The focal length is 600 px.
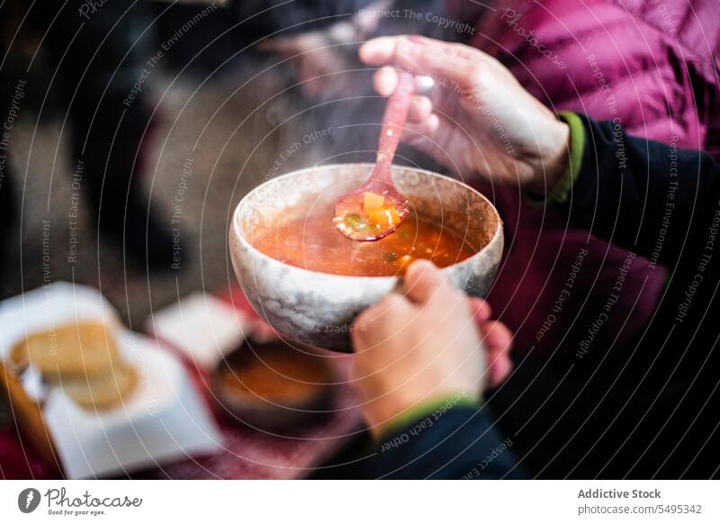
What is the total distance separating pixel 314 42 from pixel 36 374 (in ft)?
0.89

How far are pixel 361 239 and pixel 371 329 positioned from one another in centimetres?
6

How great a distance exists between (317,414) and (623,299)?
0.70ft

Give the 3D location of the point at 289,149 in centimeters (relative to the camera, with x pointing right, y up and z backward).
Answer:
(-4, 7, -38)

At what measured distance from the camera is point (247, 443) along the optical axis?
1.29 ft

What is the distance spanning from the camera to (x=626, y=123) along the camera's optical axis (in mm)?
378

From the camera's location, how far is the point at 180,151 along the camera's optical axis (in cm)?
36

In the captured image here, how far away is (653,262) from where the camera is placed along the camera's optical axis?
0.39 m

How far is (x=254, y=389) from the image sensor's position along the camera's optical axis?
0.39 metres

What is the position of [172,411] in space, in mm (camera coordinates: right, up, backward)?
(-121, -96, -387)

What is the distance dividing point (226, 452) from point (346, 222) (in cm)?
17

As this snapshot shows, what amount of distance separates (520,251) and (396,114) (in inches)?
4.8

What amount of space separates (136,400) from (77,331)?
57mm

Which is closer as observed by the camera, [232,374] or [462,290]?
[462,290]

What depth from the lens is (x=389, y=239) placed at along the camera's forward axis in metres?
0.38

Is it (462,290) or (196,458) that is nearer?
(462,290)

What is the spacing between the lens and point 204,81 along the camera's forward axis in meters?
0.36

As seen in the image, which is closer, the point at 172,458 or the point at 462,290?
the point at 462,290

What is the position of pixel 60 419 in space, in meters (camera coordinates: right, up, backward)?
(-0.19, -0.10, -0.38)

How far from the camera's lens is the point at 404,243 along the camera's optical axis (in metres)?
0.37

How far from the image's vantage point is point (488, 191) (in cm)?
40
